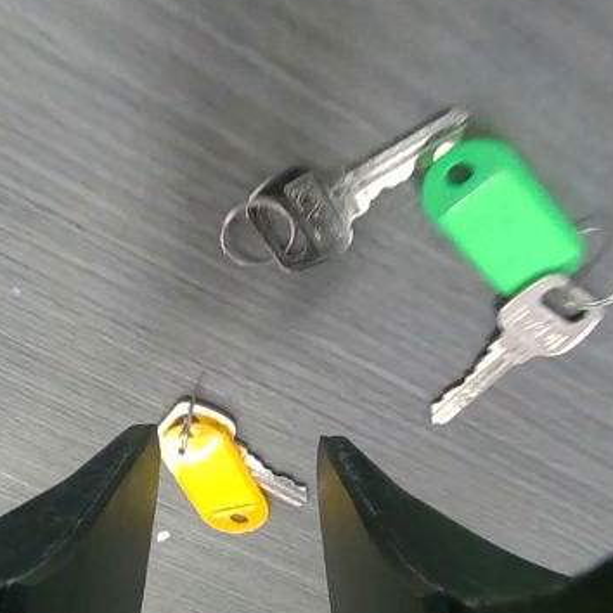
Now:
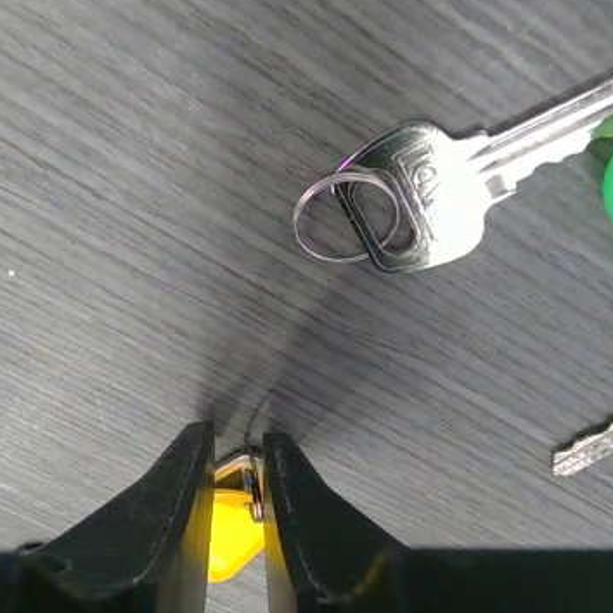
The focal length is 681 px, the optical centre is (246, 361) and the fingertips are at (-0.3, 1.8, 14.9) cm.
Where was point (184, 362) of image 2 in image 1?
[149, 353]
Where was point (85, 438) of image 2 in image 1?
[73, 425]
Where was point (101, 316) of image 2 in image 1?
[85, 320]
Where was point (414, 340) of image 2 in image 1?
[317, 322]
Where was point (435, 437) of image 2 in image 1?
[342, 400]
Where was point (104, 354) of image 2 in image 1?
[88, 351]
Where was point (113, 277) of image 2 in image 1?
[94, 289]
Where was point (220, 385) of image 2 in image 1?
[177, 370]
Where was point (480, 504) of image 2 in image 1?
[384, 455]
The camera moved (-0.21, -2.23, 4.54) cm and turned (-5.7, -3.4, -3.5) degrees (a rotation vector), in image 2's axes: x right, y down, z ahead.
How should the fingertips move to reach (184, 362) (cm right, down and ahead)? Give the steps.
In image 1: (149, 353)
Lens distortion: small
Without the rotation = (149, 353) rotated by (5.7, 3.4, 3.5) degrees = (192, 281)
Parallax in y = 281 − 362 = -81 px
Pixels from centre = 281 − 361 = -80 px
Depth = (focal length × move down − pixels from centre × move ahead) / parallax = (681 × (-2.23) − (-80) × 4.54) / (-81) = (-1518.63 − (-363.2)) / (-81) = -1155.43 / (-81) = 14.3 cm
Right of the camera = (x − centre x) × depth / focal length = (184 − 246) × 14.3 / 681 = -1.3 cm
Down from the camera = (y − centre y) × depth / focal length = (362 − 361) × 14.3 / 681 = 0.0 cm
Offset = (right, down, depth) − fingertips = (-1.3, 0.0, 14.3) − (-0.3, 1.8, 14.9) = (-1.0, -1.8, -0.6) cm
If I closed now, would that point be between the fingertips? maybe
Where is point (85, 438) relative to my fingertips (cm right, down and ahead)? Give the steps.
In image 1: (73, 425)
Lens distortion: small
Without the rotation = (73, 425) rotated by (5.7, 3.4, 3.5) degrees = (115, 347)
Parallax in y = 347 − 438 = -91 px
Pixels from centre = 347 − 361 = -14 px
Depth = (focal length × move down − pixels from centre × move ahead) / parallax = (681 × (-2.23) − (-14) × 4.54) / (-91) = (-1518.63 − (-63.56)) / (-91) = -1455.07 / (-91) = 16.0 cm
Right of the camera = (x − centre x) × depth / focal length = (85 − 246) × 16.0 / 681 = -3.8 cm
Down from the camera = (y − centre y) × depth / focal length = (438 − 361) × 16.0 / 681 = 1.8 cm
Offset = (right, down, depth) − fingertips = (-3.8, 1.8, 16.0) − (-0.3, 1.8, 14.9) = (-3.5, 0.0, 1.1) cm
If I closed now, would that point be between the fingertips? maybe
